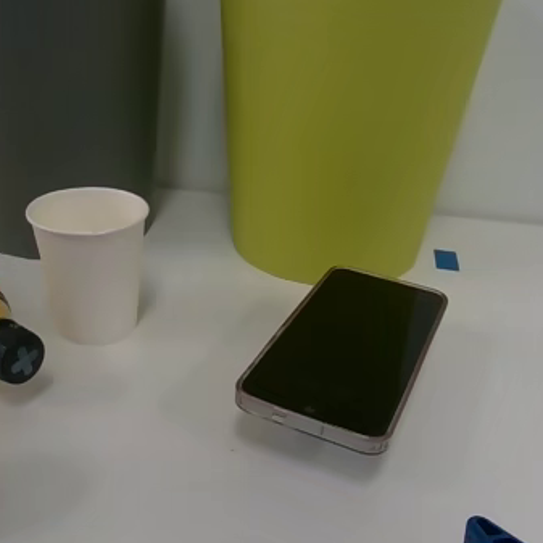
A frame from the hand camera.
Q1. Give an estimate of the overall length of the white paper cup. A rough figure will do.
A1. 10 cm

Q2. What's the camera's distance to the black phone? A rough figure will do.
A2. 34 cm

Q3. What distance separates the white paper cup from the camera? A rough figure will do.
A3. 36 cm

Q4. Am I right that the white paper cup is wider than 10 cm? Write 1 for yes and 0 for no.
A4. 0

